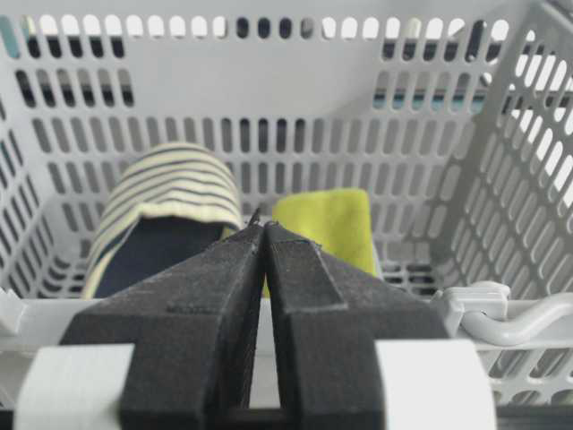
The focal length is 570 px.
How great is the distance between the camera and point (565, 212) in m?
0.37

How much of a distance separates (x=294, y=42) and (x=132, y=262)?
20.4cm

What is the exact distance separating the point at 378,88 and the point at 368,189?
99mm

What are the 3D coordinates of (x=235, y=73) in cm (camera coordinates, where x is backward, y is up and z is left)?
(-45.1, 10.9, 3.2)

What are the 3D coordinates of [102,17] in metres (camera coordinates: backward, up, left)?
(-0.411, 0.140, 0.126)

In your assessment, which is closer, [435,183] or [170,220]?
[170,220]

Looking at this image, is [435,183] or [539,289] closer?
[539,289]

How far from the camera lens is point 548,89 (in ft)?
1.28

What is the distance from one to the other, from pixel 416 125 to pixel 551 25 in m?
0.14

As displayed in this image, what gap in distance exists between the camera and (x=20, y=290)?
46.0cm

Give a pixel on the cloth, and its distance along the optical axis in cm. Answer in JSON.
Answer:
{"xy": [327, 225], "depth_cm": 43.4}

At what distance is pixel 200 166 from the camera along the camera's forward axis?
1.491ft

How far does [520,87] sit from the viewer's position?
0.43 meters

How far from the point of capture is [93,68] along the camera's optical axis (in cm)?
44.0

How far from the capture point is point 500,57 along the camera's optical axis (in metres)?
0.45

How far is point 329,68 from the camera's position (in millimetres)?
451

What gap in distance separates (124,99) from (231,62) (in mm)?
97
